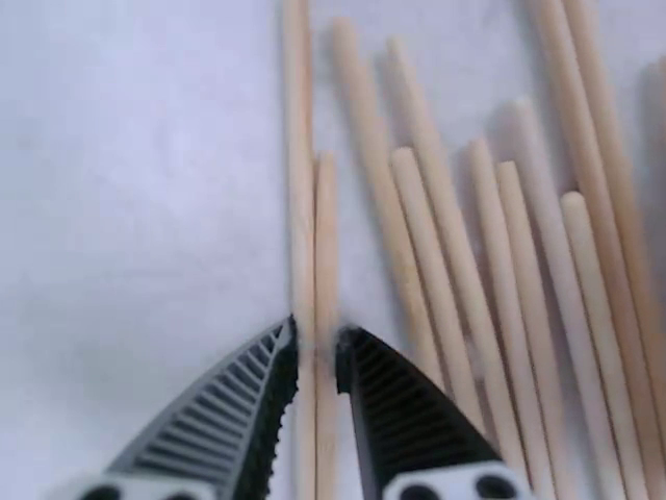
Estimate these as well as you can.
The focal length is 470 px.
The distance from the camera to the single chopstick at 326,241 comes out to 11.4 centimetres.
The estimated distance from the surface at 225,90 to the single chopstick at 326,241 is 4.2 centimetres.
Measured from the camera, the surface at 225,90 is 10.7 centimetres away.
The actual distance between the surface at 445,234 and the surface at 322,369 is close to 4.6 centimetres.
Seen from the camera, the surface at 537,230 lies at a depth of 11.2 centimetres.
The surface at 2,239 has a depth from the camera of 11.9 centimetres.
